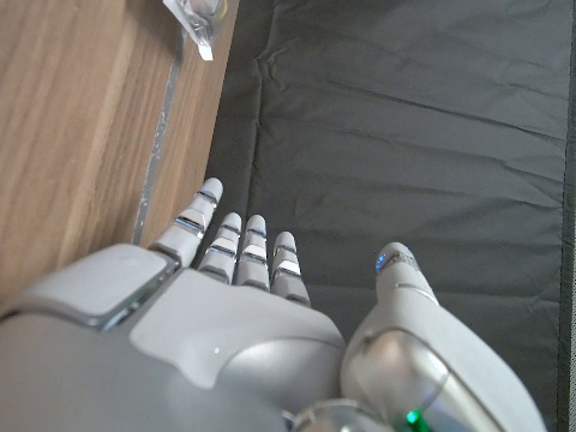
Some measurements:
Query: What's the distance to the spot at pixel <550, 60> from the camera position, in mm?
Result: about 687 millimeters
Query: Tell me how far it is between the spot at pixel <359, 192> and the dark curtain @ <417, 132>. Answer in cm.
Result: about 18.4 centimeters
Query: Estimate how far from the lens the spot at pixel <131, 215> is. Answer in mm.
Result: about 186 millimeters
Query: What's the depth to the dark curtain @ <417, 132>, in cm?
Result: about 58.6 centimeters
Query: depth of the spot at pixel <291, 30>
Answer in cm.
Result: about 55.0 centimeters
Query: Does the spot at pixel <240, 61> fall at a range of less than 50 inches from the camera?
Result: yes
